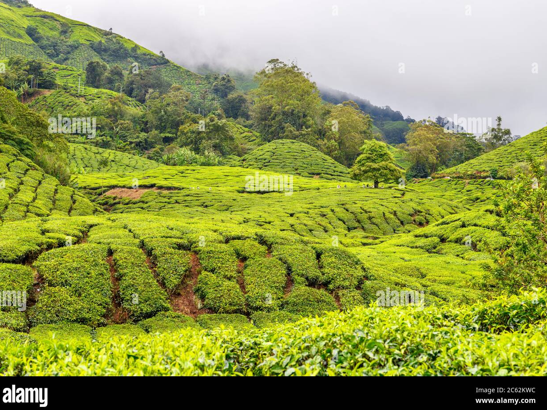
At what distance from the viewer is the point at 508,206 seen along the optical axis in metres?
13.4

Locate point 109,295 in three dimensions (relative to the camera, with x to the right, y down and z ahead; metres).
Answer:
(-5.64, 3.10, 12.48)

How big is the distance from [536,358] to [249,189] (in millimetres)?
49012

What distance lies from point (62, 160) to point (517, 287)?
1572 inches

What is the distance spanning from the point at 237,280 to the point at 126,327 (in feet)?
15.0

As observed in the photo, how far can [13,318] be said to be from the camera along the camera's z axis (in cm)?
1059

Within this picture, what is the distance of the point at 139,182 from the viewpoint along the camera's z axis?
167ft

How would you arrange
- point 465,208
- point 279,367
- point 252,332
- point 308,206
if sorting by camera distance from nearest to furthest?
1. point 279,367
2. point 252,332
3. point 308,206
4. point 465,208

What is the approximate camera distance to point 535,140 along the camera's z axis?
77.1 m

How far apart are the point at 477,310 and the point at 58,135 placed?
4190 centimetres

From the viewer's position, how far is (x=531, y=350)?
4.82m

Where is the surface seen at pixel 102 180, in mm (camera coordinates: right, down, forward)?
(-24438, -3524, 52043)

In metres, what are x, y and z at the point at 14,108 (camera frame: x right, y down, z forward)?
(-25.00, -9.29, 35.02)

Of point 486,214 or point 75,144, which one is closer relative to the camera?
point 486,214

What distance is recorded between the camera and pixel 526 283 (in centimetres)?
1245

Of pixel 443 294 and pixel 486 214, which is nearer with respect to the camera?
pixel 443 294

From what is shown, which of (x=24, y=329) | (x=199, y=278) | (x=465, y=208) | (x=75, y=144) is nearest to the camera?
(x=24, y=329)

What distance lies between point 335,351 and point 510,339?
247 centimetres

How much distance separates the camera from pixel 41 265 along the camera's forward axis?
42.7ft

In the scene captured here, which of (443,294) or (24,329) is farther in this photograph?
(443,294)

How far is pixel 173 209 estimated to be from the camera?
39.3 meters

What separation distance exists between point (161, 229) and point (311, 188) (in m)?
39.2

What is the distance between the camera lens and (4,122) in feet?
113
